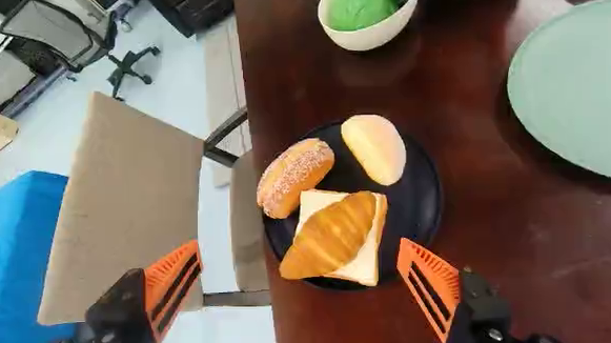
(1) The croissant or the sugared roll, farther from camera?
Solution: sugared roll
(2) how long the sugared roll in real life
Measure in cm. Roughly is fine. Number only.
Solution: 13
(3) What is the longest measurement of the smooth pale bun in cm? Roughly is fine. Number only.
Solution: 10
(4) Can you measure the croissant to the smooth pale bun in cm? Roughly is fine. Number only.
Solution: 13
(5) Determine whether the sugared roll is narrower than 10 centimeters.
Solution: Yep
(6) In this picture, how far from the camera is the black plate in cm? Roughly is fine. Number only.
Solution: 32
